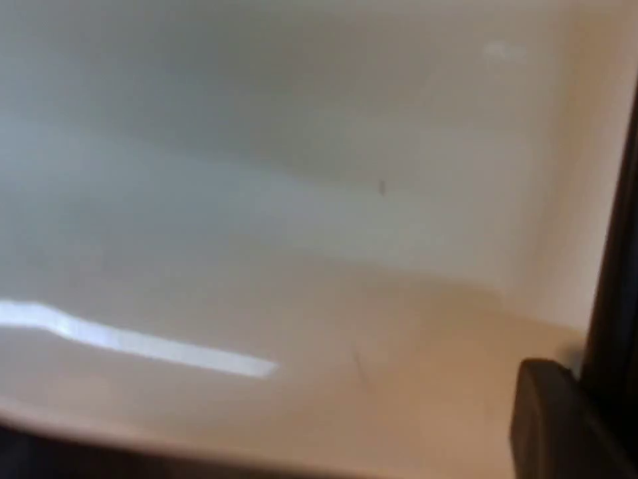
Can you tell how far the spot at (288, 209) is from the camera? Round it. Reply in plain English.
Around 0.11 m.
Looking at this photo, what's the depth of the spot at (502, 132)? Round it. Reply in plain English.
Maybe 0.10 m.
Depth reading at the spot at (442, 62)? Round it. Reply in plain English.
Roughly 0.10 m.
